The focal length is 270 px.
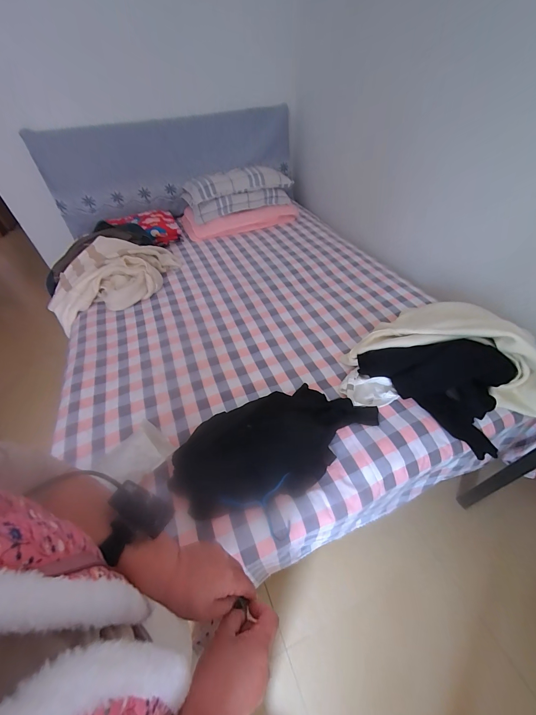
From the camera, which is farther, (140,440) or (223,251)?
(223,251)

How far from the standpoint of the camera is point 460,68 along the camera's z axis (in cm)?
70.8

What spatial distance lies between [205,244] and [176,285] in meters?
0.466

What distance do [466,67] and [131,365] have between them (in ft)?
4.253

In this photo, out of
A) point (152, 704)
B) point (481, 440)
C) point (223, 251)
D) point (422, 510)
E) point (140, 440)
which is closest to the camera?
point (152, 704)

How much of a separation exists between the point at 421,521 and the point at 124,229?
2.070 metres

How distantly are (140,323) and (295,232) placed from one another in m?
1.082

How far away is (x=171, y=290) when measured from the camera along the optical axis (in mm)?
1332

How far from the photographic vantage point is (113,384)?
0.936m

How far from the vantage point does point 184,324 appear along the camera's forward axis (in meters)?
1.150

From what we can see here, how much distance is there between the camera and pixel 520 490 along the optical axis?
3.627ft

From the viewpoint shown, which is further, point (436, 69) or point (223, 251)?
point (223, 251)

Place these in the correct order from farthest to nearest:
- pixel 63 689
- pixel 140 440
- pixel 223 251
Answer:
1. pixel 223 251
2. pixel 140 440
3. pixel 63 689

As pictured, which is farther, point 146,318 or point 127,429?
point 146,318

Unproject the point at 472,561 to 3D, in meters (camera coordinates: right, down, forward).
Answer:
(0.798, 0.796, 1.068)

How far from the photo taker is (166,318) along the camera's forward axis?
1.171 metres

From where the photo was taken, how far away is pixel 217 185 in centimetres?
159.5

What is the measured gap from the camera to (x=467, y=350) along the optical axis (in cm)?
74.0

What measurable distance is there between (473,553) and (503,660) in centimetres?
29.3

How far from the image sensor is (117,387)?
92.0 cm

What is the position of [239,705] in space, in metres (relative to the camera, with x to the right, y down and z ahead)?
(-0.027, 0.337, 0.265)

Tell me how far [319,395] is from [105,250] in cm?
130.7

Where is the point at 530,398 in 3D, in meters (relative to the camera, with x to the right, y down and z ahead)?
(0.735, 0.115, 0.768)
